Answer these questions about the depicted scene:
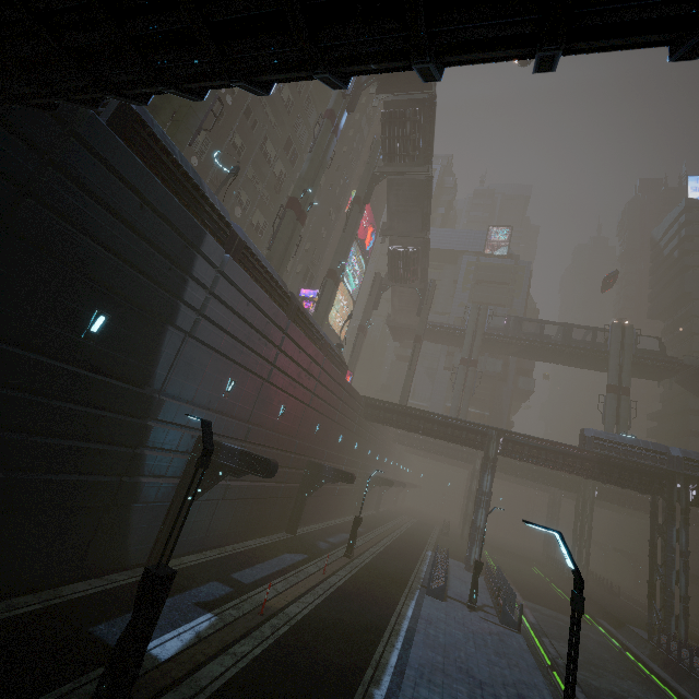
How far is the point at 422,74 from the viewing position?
14.5ft

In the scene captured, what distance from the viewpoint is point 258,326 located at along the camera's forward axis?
1669 centimetres

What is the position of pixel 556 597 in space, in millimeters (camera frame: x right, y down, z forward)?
(20838, 25016, 35188)

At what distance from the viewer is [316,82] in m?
39.0

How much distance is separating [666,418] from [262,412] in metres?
67.2

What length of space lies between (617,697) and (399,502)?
61.8 meters

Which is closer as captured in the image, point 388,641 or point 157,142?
point 157,142

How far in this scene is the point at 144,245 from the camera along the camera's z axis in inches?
417

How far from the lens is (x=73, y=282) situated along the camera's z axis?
918 centimetres

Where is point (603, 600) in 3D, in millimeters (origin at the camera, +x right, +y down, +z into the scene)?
(25748, 25415, 35438)

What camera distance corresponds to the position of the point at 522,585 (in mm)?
35906

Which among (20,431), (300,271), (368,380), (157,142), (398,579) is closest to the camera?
(20,431)

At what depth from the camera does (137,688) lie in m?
7.43

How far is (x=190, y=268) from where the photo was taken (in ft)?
40.5

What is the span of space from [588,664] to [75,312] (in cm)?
3016

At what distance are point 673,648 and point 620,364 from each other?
27.3 m

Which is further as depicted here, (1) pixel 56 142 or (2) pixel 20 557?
(2) pixel 20 557

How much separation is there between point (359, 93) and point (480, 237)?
156 ft

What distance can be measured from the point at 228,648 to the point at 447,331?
45372 millimetres

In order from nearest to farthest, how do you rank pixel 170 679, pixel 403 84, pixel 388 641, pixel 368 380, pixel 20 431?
pixel 170 679 → pixel 20 431 → pixel 388 641 → pixel 403 84 → pixel 368 380

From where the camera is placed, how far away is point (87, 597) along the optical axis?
32.9 feet

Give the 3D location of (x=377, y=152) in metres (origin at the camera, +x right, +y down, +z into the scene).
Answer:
(3.08, -21.80, 38.66)
